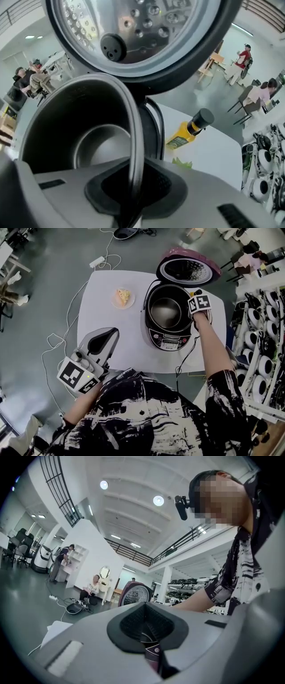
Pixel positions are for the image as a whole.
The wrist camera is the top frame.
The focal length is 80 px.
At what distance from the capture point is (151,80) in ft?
0.370

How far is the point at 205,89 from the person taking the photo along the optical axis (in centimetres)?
173.7

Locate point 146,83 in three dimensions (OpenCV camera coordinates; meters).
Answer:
(0.006, -0.046, 0.120)

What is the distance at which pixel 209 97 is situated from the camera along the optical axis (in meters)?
1.599

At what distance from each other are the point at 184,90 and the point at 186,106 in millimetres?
411

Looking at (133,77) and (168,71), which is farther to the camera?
(133,77)

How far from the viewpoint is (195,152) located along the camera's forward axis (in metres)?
0.290

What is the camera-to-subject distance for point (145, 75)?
11.6cm

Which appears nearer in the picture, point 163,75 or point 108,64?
point 163,75

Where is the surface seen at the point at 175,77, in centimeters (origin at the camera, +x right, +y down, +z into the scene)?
(4.2, -4.6, 9.7)

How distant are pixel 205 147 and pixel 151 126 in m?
0.324

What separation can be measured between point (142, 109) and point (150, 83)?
56 mm

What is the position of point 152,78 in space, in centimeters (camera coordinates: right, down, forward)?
(1.4, -5.0, 11.0)

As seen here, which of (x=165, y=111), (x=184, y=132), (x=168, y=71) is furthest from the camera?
(x=165, y=111)

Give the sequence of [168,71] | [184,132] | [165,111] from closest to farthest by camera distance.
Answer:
[168,71] → [184,132] → [165,111]

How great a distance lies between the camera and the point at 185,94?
1.586m

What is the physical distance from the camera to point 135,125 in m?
0.105

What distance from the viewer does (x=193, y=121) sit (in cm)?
15.7

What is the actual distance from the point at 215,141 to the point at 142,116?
40.5 centimetres

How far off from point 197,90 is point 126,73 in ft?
6.903

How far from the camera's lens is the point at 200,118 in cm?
13.4

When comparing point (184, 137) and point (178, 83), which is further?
point (184, 137)

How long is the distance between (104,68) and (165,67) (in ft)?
0.354
